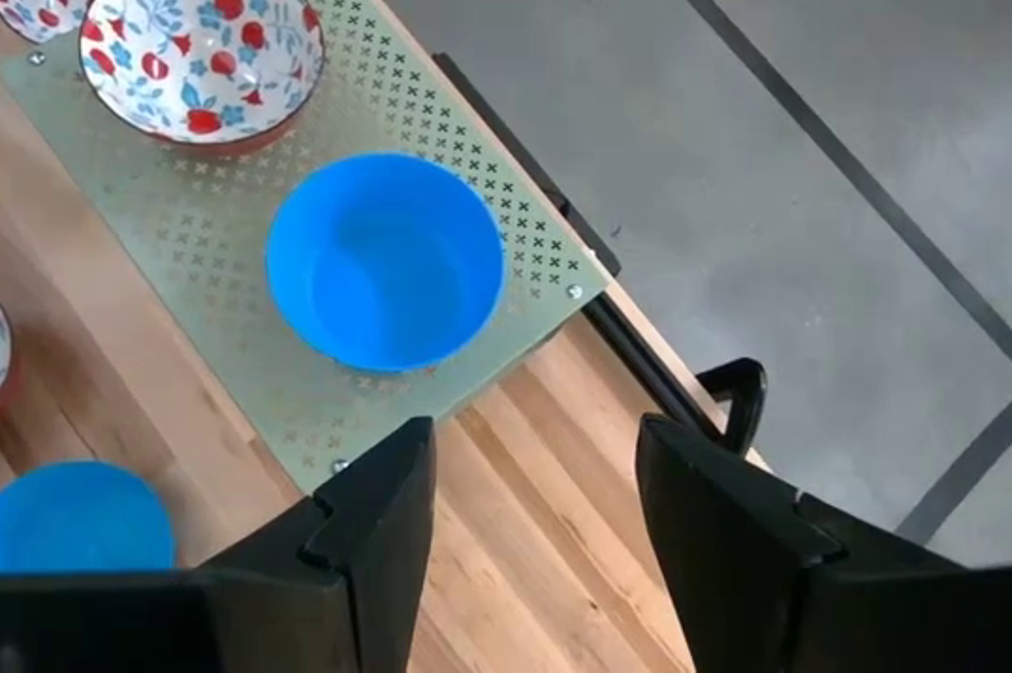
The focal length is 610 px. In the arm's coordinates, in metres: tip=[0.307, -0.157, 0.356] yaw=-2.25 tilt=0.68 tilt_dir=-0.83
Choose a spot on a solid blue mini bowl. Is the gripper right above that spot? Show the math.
Solid blue mini bowl: at (74, 519)
Going straight down, the gripper lands at: (441, 508)
Error right in the image ≈ -0.247 m
Error up in the image ≈ -0.011 m
Image right, in the arm's axes = (cos(yaw), sin(yaw)) = (cos(-2.25), sin(-2.25)) = (-0.628, -0.778)
Image up, in the arm's axes = (-sin(yaw), cos(yaw)) = (0.778, -0.628)
Move = error right · image right + error up · image up = -0.247 · (-0.628, -0.778) + (-0.011) · (0.778, -0.628) = (0.147, 0.199) m
New position = tip + move = (0.307, -0.157) + (0.147, 0.199) = (0.454, 0.042) m
Length of the move = √(0.147² + 0.199²) = 0.247 m
Lined up (within 0.02 m)? 0.247 ≥ 0.02, so no
